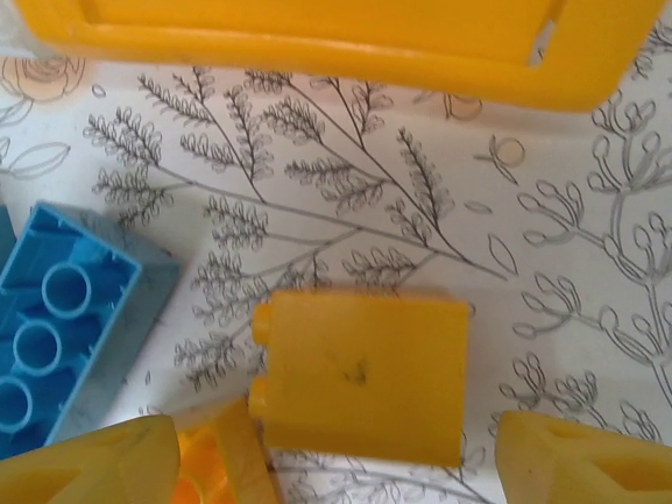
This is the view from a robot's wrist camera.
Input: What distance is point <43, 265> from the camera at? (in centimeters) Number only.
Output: 11.3
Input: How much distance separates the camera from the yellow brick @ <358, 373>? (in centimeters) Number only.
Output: 8.7
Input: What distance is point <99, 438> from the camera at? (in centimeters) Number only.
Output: 7.9
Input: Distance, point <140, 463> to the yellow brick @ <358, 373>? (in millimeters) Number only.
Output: 41
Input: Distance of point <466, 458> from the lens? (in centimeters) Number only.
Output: 11.4
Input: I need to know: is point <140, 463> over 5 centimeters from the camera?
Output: yep
